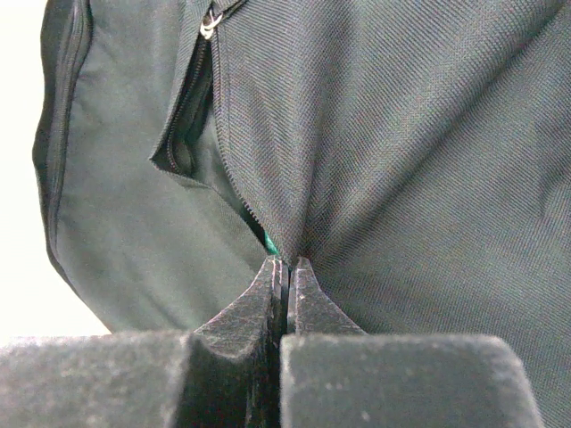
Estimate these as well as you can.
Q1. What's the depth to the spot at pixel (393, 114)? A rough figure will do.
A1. 15 centimeters.

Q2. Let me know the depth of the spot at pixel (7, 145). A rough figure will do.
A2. 45 centimeters.

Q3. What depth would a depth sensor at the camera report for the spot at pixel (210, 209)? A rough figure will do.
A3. 27 centimeters.

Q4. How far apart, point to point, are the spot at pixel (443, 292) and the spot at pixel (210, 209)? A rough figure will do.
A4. 16 centimeters.

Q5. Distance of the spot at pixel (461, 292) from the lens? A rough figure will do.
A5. 17 centimeters.

